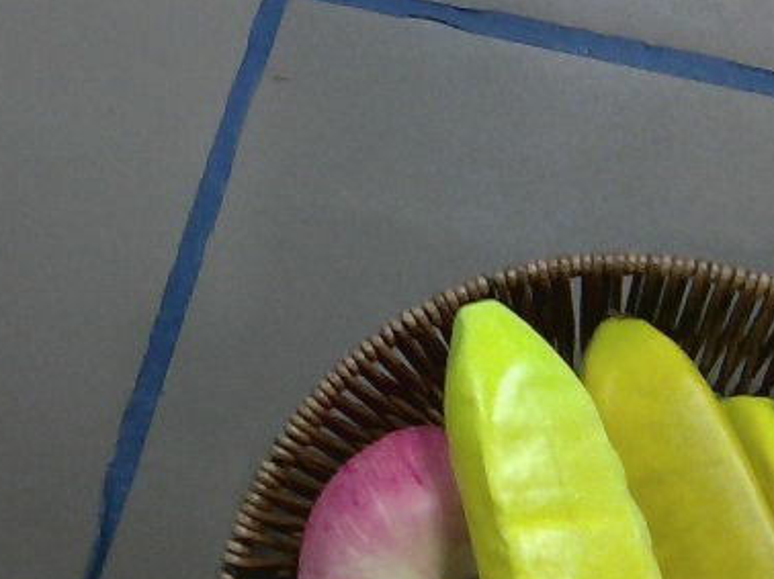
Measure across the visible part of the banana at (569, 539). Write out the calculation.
Real size ≈ 3.5 cm
Edge pixels: (477, 561), (643, 522)
Size in the image = √((643 − 477)² + (561 − 522)²) = 171 px
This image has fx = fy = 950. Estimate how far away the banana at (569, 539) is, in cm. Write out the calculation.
Depth = focal length × real size / size in the image = 950 × 3.5 / 171 = 19.4 cm
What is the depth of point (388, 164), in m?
0.33
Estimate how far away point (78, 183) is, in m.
0.34
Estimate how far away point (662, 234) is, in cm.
31.4
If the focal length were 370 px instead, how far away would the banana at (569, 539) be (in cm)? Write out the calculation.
Depth = focal length × real size / size in the image = 370 × 3.5 / 171 = 7.6 cm
